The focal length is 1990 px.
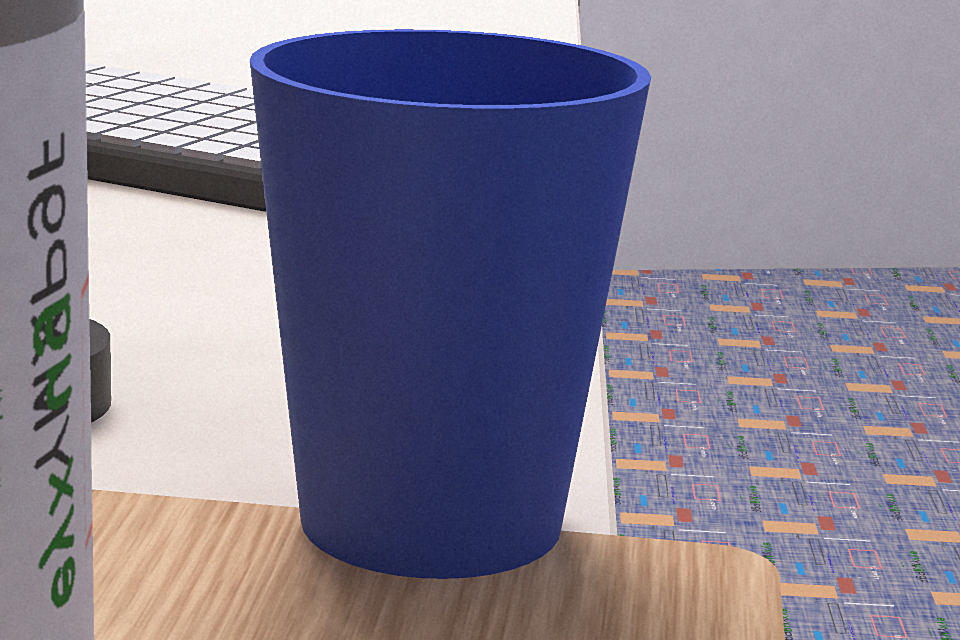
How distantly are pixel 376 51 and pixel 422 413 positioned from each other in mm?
100

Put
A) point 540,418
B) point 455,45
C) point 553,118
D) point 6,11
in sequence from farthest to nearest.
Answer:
point 455,45 → point 540,418 → point 553,118 → point 6,11

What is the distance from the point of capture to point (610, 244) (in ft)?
1.452

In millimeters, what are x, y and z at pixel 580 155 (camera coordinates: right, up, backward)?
(21, 35, -419)

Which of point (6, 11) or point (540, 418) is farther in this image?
point (540, 418)

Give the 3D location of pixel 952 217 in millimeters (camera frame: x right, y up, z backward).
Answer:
(972, 211, -4089)

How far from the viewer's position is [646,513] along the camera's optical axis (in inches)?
111.83

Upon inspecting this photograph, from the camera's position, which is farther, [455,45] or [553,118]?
[455,45]

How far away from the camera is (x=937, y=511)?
2.897 meters

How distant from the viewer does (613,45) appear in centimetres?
384.2

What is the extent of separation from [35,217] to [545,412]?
0.227 meters

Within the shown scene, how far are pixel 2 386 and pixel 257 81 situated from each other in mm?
211

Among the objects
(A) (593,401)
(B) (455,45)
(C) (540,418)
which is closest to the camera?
(C) (540,418)

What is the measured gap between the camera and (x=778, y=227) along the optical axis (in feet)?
13.207

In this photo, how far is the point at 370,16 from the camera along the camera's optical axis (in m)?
1.168

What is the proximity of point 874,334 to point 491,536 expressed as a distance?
10.840 feet

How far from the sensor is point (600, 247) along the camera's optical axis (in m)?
0.438

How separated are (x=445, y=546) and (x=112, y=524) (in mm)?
83

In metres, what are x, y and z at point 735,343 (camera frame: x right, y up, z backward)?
(0.461, -0.042, -3.585)

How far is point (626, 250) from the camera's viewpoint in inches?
156.74

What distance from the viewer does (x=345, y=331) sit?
1.416ft

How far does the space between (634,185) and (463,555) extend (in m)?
3.519

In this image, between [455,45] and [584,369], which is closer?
[584,369]
